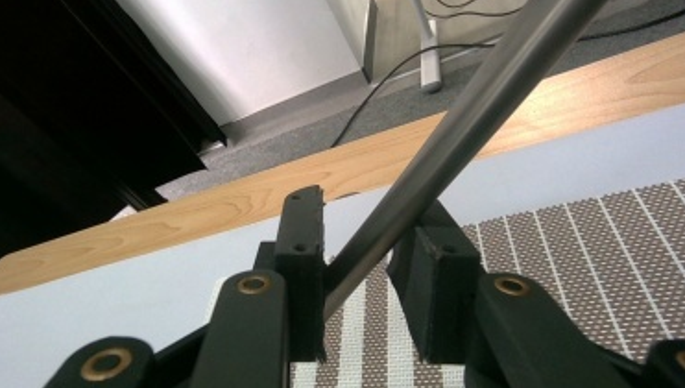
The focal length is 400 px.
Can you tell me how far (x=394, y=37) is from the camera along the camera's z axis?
6.088ft

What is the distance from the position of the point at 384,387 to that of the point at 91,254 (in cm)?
38.0

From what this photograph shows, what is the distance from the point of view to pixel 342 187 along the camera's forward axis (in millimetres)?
296

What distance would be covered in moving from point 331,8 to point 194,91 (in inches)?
29.20

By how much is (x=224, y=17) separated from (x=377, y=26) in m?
0.803

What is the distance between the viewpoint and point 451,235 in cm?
8.2

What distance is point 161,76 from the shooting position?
165.3 cm

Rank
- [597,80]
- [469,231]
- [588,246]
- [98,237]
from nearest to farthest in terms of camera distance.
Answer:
[588,246] < [469,231] < [597,80] < [98,237]

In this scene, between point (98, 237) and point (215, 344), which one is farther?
point (98, 237)

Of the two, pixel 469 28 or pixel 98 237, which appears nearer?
pixel 98 237

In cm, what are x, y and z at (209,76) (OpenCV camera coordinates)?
(-58.9, -51.9, 175.4)

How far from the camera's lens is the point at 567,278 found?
16.1cm

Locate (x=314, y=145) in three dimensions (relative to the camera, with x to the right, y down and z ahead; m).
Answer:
(-0.110, -0.191, 1.571)

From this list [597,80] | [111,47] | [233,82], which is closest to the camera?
[597,80]

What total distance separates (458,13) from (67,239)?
168.1 cm

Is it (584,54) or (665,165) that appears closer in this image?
(665,165)

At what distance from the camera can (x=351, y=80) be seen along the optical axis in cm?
169.0

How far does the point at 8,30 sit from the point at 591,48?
5.594 ft

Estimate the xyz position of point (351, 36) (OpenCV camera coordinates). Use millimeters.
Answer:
(36, -646, 1651)

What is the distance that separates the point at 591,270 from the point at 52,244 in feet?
1.852

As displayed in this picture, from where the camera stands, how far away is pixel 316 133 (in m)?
1.622

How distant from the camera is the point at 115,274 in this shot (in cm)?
32.4

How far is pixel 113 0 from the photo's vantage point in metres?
1.515
